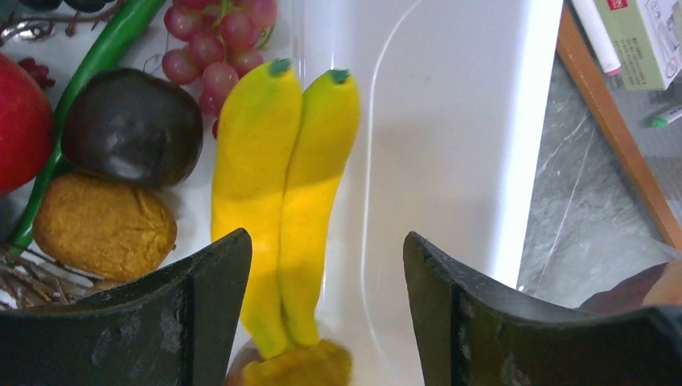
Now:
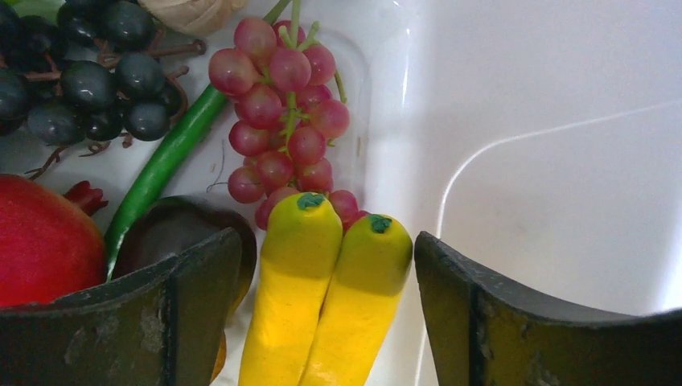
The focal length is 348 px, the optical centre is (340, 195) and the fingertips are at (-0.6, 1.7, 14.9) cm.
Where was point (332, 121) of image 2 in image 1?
[261, 6]
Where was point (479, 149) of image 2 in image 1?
[398, 20]
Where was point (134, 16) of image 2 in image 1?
out of view
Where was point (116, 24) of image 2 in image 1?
out of view
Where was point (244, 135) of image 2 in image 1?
[178, 17]
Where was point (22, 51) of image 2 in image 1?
out of view
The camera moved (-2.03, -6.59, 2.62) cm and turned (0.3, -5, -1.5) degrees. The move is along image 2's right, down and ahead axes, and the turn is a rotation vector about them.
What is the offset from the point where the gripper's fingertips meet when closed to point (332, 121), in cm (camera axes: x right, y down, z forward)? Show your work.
In image 1: (261, 6)
Lens distortion: small
With the camera's turn undone = (261, 6) rotated by (-0.3, 5, 1.5) degrees = (297, 10)
Disparity in y = 10 − 121 = -111 px
Pixels from centre = 10 − 195 = -185 px
Depth = (focal length × move down − pixels from centre × move ahead) / disparity = (348 × (-6.59) − (-185) × 2.62) / (-111) = (-2293.32 − (-484.7)) / (-111) = -1808.62 / (-111) = 16.3 cm
Right of the camera = (x − centre x) × depth / focal length = (332 − 340) × 16.3 / 348 = -0.4 cm
Down from the camera = (y − centre y) × depth / focal length = (121 − 195) × 16.3 / 348 = -3.5 cm
Offset = (right, down, depth) − fingertips = (-0.4, -3.5, 16.3) − (-0.6, 1.7, 14.9) = (0.2, -5.2, 1.4) cm
Between the fingers? no
